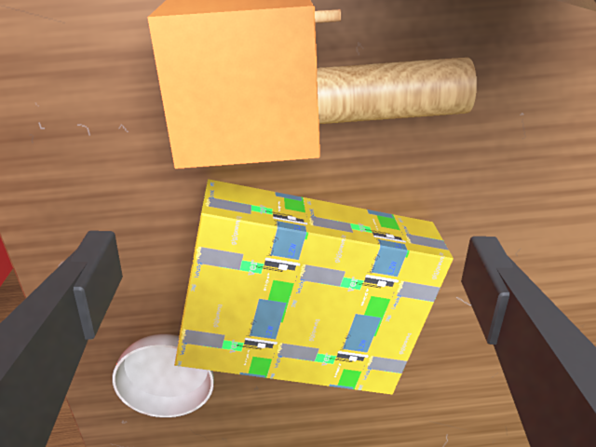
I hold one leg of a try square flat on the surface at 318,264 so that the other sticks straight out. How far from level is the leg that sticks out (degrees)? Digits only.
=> 90
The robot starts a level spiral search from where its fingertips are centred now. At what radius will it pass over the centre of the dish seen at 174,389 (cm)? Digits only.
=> 19
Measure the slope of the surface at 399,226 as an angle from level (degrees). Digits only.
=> 90
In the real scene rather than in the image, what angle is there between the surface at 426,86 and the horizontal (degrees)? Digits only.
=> 21
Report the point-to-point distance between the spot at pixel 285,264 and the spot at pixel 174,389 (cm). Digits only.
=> 15
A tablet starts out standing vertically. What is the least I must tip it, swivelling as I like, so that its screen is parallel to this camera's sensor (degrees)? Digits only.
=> 60
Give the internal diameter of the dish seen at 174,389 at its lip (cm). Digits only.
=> 6
